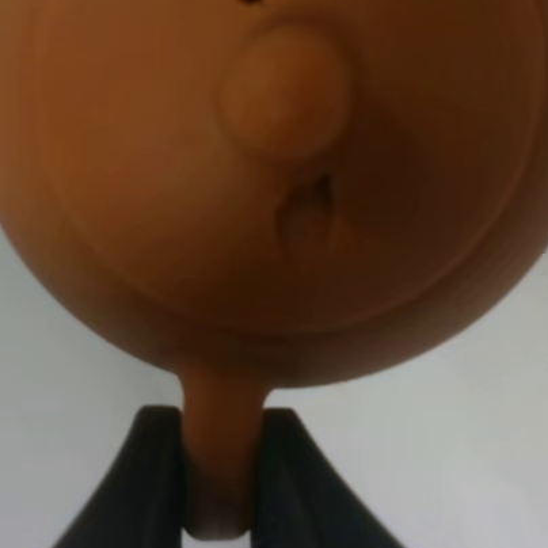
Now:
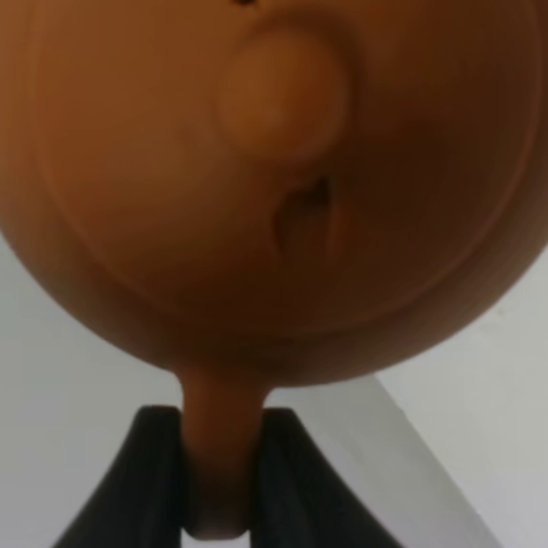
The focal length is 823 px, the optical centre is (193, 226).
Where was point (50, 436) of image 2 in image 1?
out of view
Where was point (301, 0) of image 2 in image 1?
moved
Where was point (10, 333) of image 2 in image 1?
out of view
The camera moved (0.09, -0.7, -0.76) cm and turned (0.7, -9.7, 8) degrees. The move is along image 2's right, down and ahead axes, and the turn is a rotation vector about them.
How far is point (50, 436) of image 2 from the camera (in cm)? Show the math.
Same point in image 1: out of view, so can't triangulate
Depth by eye ≈ 41.3 cm
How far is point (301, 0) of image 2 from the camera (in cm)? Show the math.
Same point in image 1: it moved, so can't triangulate
Depth by eye ≈ 7.8 cm
